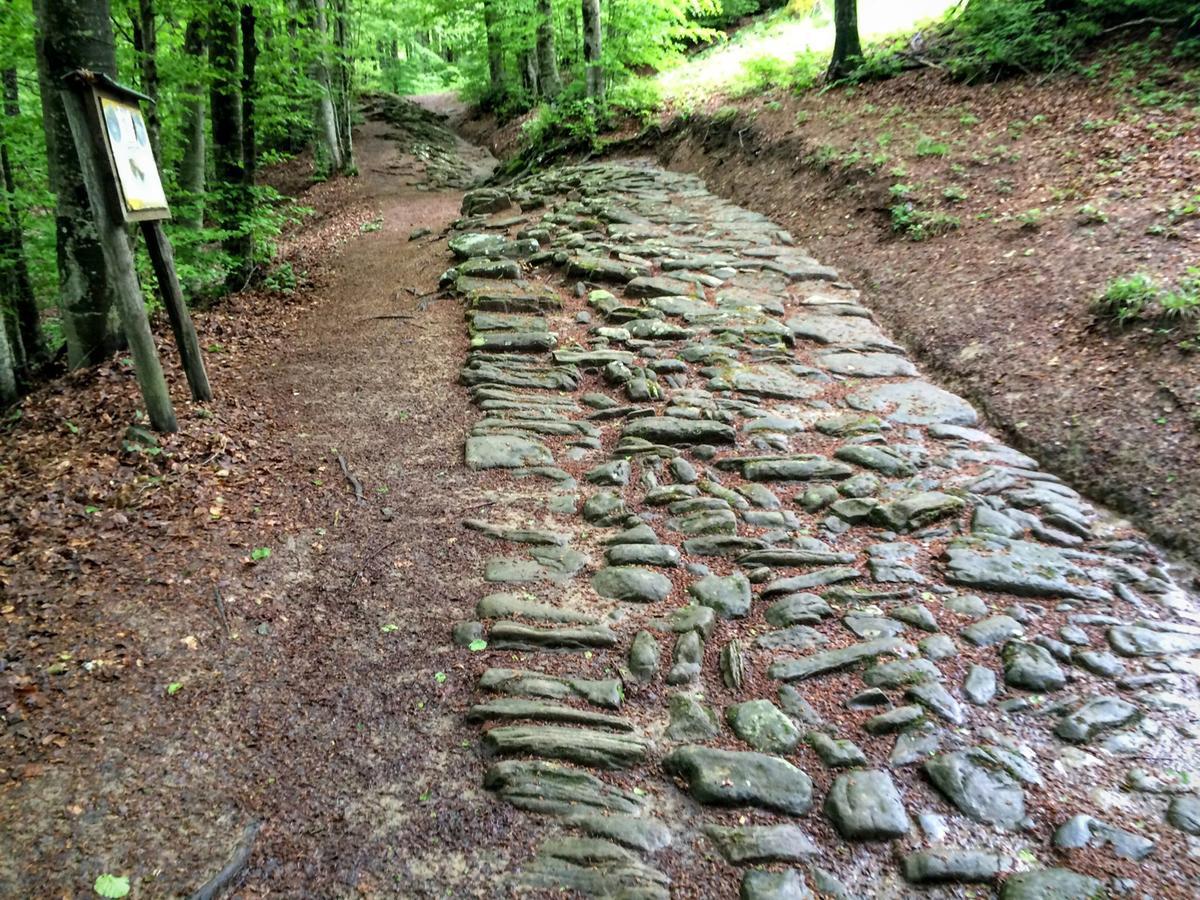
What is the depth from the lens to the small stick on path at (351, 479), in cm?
500.2
